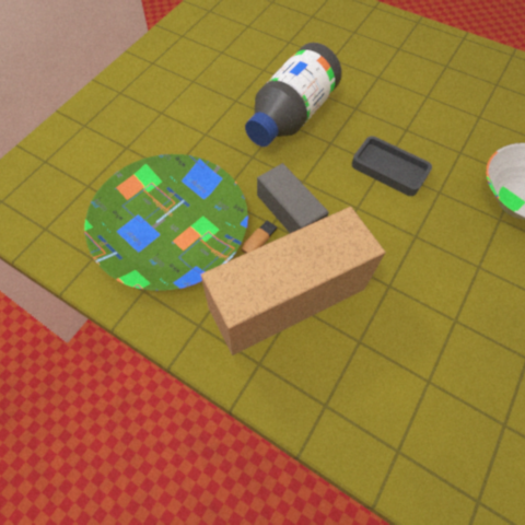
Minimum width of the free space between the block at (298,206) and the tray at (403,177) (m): 0.069
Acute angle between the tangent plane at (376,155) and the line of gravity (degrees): 90
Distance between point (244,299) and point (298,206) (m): 0.118
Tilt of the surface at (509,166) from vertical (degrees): 39
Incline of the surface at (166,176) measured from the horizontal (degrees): 21
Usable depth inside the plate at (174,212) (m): 0.011
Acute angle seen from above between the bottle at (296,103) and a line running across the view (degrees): 56
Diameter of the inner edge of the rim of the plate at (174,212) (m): 0.142
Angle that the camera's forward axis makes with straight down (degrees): 28
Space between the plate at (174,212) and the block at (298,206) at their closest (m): 0.015
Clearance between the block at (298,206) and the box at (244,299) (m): 0.018
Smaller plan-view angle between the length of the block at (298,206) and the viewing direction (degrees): 38
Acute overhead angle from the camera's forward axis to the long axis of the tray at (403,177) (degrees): 59
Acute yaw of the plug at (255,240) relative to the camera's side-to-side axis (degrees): 52
